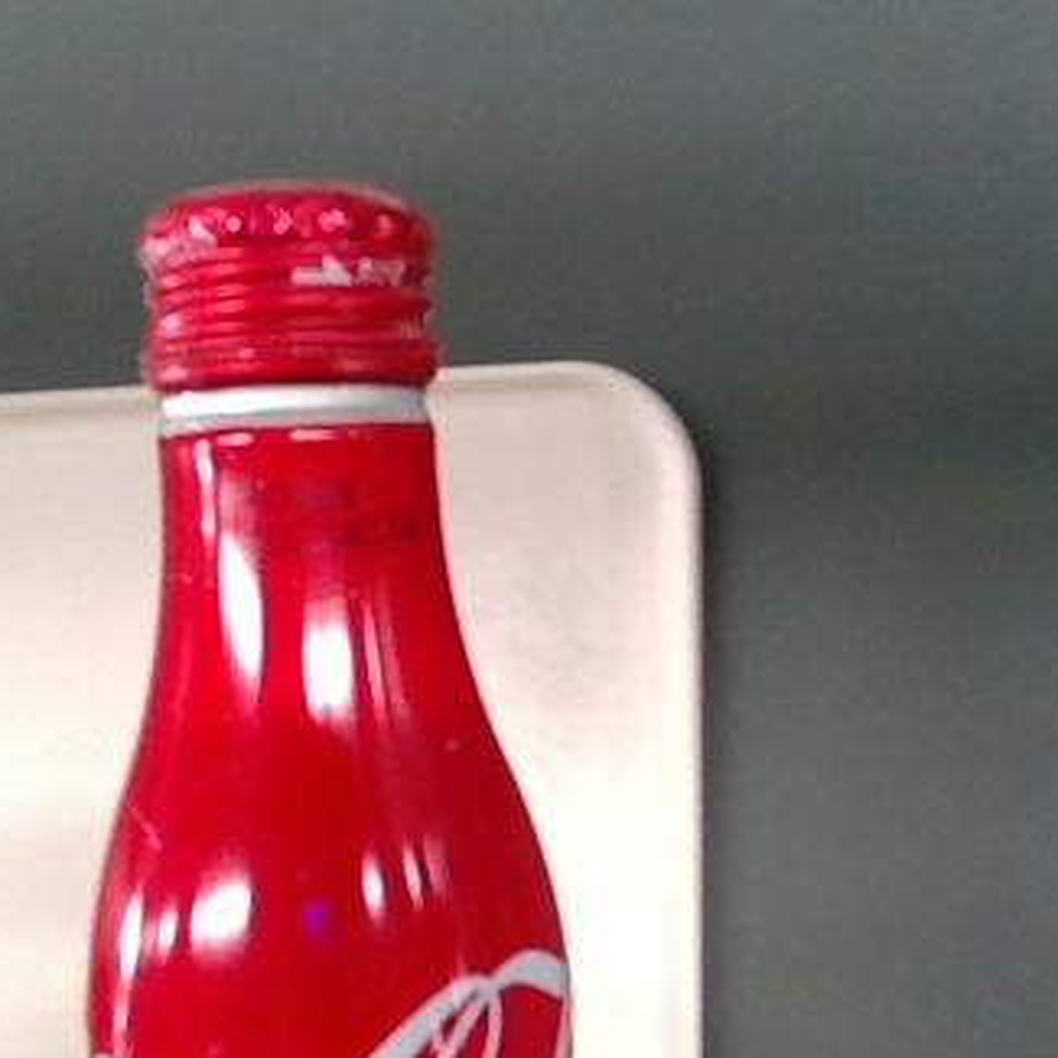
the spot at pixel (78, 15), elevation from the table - 0.000 m.
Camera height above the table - 0.349 m.
